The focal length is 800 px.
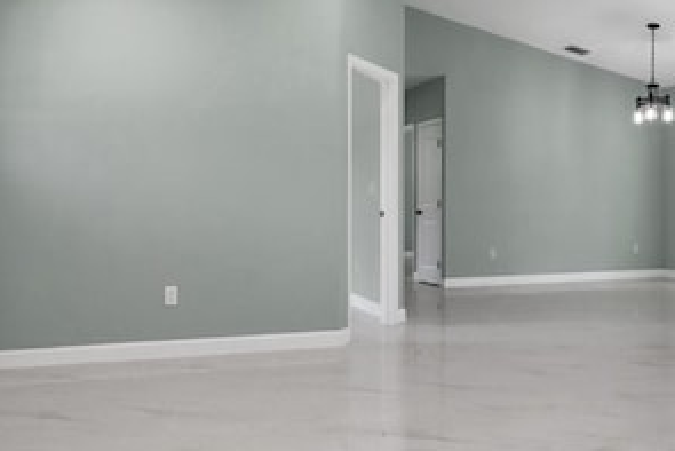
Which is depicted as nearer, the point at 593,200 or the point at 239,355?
the point at 239,355

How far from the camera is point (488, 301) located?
842 cm

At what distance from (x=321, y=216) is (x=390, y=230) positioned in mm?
1293

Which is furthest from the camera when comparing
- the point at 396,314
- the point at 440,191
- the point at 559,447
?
the point at 440,191

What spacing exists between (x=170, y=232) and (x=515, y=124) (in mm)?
5732

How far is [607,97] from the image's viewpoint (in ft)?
33.9

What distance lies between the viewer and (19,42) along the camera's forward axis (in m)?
5.10

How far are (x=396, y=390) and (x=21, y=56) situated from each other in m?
3.14

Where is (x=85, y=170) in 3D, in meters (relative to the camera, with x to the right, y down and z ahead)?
(-1.63, -0.35, 5.20)

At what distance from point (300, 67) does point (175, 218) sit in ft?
4.47

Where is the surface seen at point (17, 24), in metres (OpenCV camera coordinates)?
(-2.03, -1.27, 5.09)

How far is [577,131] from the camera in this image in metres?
10.2

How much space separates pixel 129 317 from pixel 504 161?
5.82m

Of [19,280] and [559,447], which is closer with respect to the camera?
[559,447]

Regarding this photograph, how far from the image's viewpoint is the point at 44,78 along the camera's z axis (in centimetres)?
513

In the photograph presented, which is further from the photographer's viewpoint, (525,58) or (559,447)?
(525,58)

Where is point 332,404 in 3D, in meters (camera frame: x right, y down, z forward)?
(-0.02, 0.92, 4.11)

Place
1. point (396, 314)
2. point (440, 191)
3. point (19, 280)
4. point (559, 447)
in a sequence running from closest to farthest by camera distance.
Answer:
point (559, 447), point (19, 280), point (396, 314), point (440, 191)

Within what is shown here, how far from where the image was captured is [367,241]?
755cm

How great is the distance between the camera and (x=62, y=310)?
518 centimetres

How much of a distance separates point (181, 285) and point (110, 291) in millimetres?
457

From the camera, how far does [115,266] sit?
525 cm

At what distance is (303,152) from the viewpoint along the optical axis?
18.3ft
